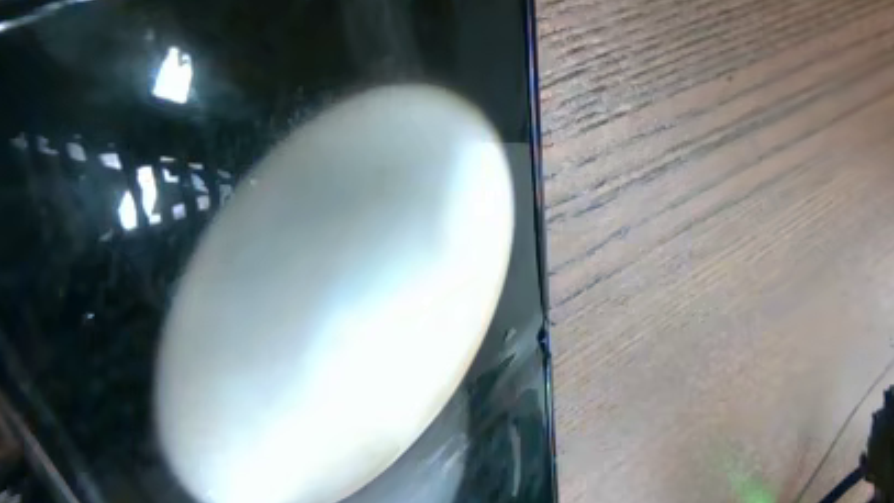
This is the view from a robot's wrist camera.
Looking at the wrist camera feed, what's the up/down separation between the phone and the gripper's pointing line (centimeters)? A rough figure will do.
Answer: up 5
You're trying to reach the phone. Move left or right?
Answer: left
